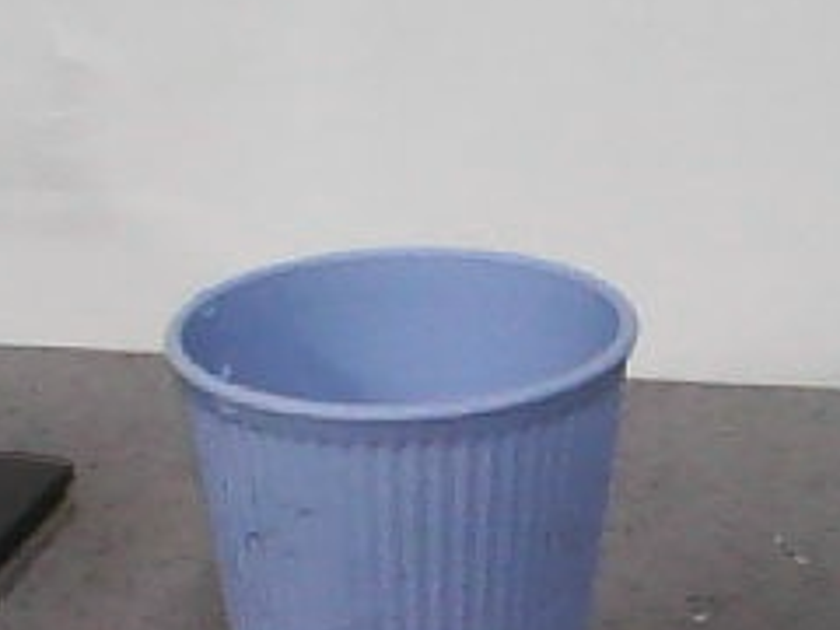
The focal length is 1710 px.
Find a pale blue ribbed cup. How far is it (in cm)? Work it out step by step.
Pixel: (449, 572)
Edges: (214, 539), (591, 599)
Apparent size = √((591 − 214)² + (599 − 539)²) = 382 px
Real size ≈ 6.6 cm
Depth = focal length × real size / apparent size = 1710 × 6.6 / 382 = 29.5 cm
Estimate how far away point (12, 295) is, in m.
0.606
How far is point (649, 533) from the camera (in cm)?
44.9
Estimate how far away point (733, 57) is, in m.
0.496
